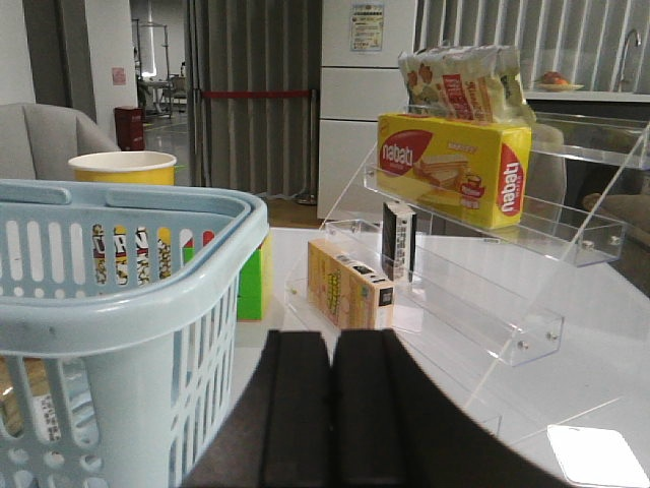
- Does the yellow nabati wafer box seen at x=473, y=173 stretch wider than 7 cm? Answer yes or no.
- Yes
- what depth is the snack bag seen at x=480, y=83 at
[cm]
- 50.6 cm
